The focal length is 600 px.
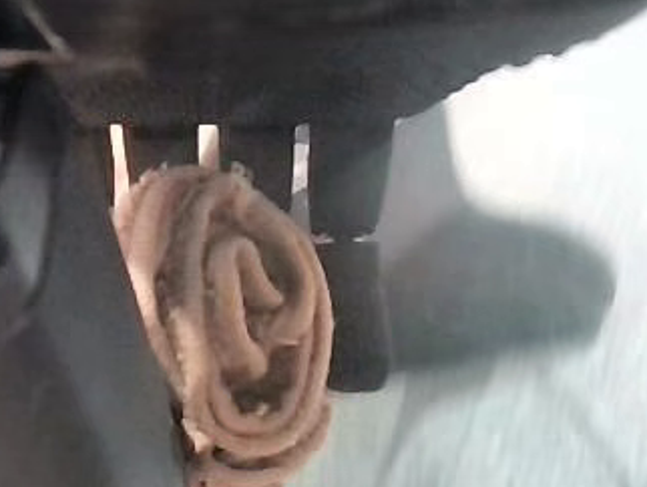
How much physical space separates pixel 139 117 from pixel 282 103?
19mm

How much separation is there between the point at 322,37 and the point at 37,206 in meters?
0.031

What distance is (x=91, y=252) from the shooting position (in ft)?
0.215

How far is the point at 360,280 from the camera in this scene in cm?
12.7

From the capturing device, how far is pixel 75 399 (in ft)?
0.210

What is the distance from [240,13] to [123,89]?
0.068 feet

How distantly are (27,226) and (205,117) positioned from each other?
3.2 cm

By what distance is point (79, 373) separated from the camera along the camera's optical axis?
6.4cm

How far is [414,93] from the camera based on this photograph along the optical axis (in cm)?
7.7

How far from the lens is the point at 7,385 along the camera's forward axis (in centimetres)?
5.8

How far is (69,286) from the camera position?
0.061m

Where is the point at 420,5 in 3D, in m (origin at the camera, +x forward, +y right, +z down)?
(0.056, 0.008, -0.020)

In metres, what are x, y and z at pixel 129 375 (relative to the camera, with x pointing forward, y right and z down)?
(0.074, -0.025, 0.017)

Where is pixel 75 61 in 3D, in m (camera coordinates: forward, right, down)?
(0.059, -0.025, -0.018)

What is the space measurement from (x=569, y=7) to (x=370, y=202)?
70 mm

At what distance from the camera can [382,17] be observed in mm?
57

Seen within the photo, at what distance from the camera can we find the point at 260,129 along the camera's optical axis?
10.3cm
